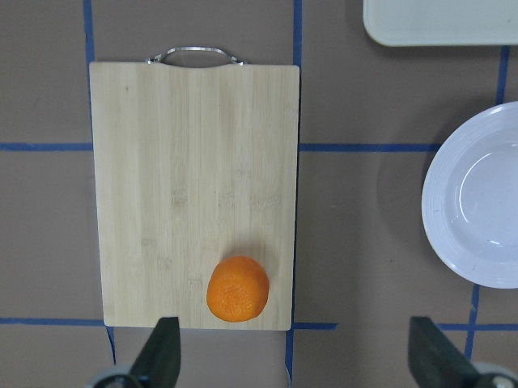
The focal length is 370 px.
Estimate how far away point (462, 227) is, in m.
0.460
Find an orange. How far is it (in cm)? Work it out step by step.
Position in the image: (239, 288)
Endpoints: (230, 322), (248, 255)
Apparent size = √((248 − 230)² + (322 − 255)²) = 69 px
True size ≈ 7.9 cm
Depth = focal length × true size ÷ apparent size = 370 × 7.9 ÷ 69 = 42.4 cm
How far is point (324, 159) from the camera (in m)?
0.460
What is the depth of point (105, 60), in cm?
44.1
